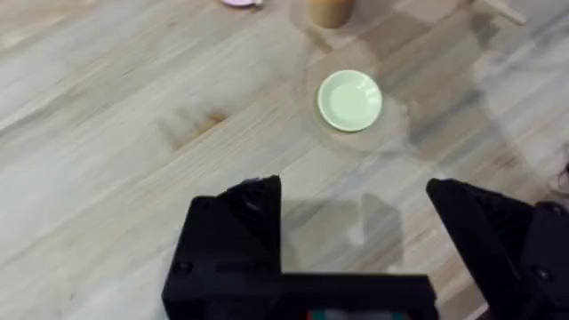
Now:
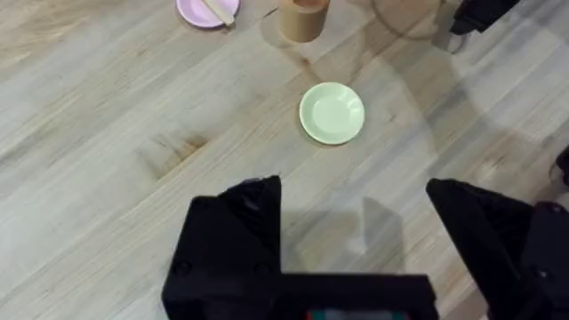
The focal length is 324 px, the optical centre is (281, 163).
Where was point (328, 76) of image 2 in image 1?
[350, 63]
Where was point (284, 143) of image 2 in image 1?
[301, 126]
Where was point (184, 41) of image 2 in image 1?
[212, 17]
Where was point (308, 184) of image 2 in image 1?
[320, 167]
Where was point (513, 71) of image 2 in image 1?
[534, 75]
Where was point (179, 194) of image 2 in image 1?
[196, 164]
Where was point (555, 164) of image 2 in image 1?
[564, 170]
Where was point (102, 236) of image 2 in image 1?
[121, 197]
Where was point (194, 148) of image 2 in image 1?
[213, 122]
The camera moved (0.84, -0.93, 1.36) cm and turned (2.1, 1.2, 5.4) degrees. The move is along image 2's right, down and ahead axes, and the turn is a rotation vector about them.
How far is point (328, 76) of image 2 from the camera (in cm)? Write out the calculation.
Same point in image 1: (350, 63)
Lens distortion: small
Without the rotation = (350, 63) rotated by (-2.1, -1.2, -5.4) degrees = (333, 71)
Shift in x = 333 − 328 = 5 px, too small to triangulate
Depth by eye ≈ 41.4 cm
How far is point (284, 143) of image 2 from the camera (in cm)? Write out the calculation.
Same point in image 1: (301, 126)
Lens distortion: small
Without the rotation = (301, 126) rotated by (-2.1, -1.2, -5.4) degrees = (291, 137)
Shift in x = 291 − 284 = 7 px, too small to triangulate
Depth by eye ≈ 39.2 cm
